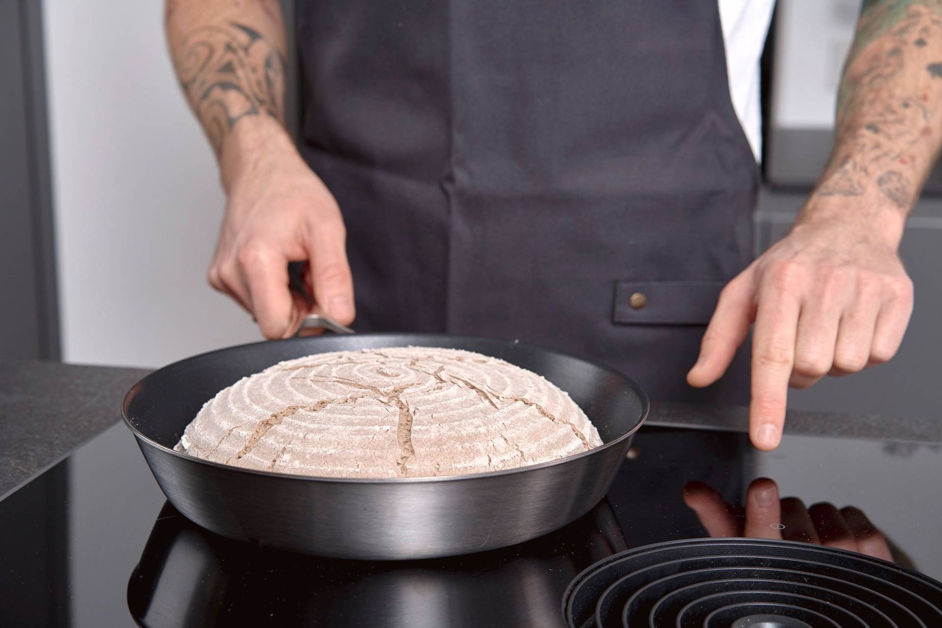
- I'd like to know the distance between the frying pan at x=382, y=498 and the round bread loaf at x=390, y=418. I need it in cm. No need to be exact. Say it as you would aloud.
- eight centimetres
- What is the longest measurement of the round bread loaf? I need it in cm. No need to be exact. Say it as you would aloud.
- twenty-two centimetres
